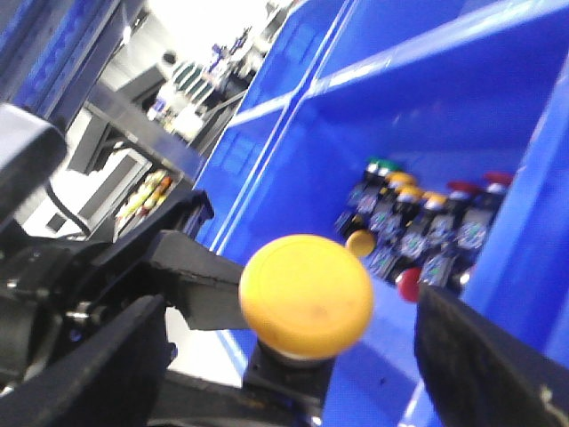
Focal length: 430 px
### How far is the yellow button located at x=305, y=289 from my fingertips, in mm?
10 mm

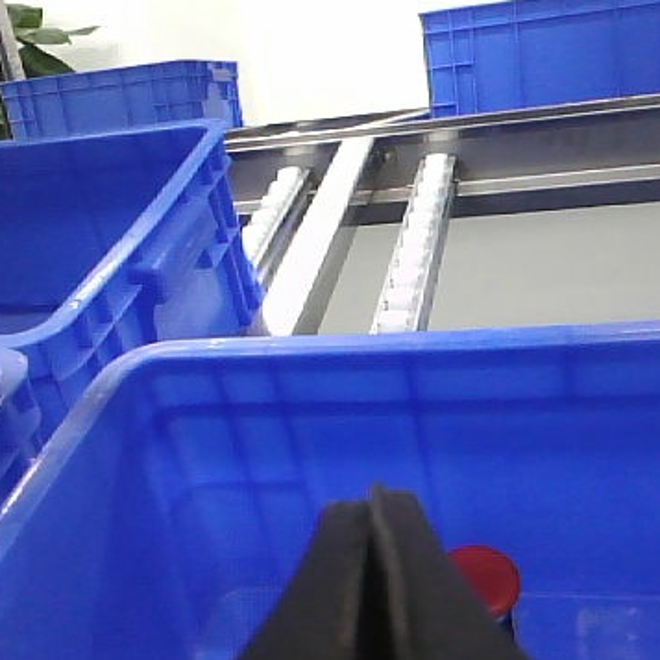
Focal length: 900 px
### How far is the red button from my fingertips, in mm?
276 mm

